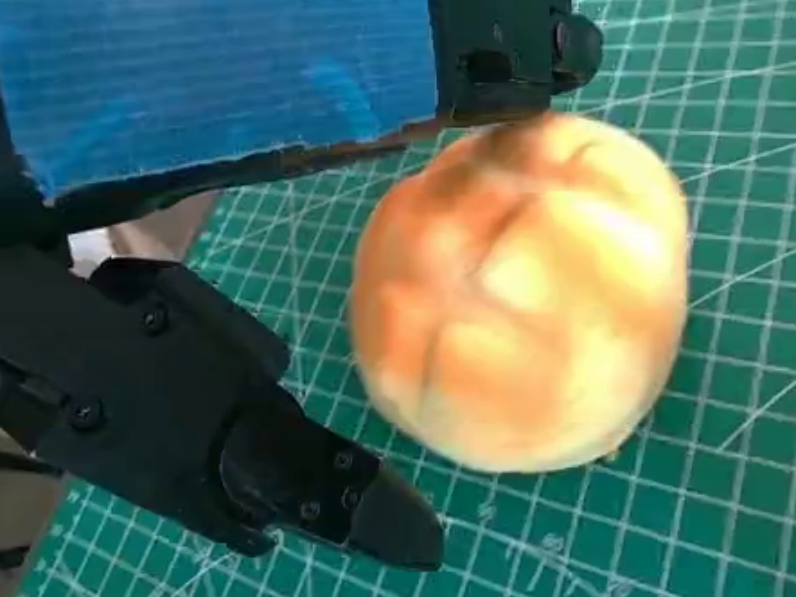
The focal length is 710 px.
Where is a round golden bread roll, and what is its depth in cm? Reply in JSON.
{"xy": [521, 295], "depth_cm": 11.8}
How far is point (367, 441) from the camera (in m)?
0.18
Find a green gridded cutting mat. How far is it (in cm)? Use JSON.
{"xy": [787, 94], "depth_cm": 17.7}
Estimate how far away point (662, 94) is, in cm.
19.2
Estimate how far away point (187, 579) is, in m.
0.18
